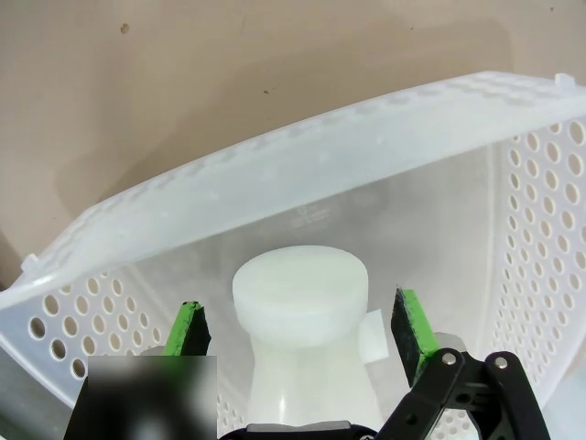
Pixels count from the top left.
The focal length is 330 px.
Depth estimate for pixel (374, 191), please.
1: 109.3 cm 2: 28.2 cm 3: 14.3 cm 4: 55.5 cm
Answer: 3
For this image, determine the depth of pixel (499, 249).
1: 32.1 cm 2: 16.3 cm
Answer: 2
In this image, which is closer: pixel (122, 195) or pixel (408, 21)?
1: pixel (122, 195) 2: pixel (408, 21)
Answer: 2
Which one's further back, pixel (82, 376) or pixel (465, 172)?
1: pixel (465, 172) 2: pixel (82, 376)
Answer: 1
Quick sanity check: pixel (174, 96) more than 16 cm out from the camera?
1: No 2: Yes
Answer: 1
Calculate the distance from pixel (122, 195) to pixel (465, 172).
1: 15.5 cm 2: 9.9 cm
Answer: 1
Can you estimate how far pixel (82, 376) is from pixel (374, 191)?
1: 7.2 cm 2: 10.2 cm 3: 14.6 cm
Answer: 3
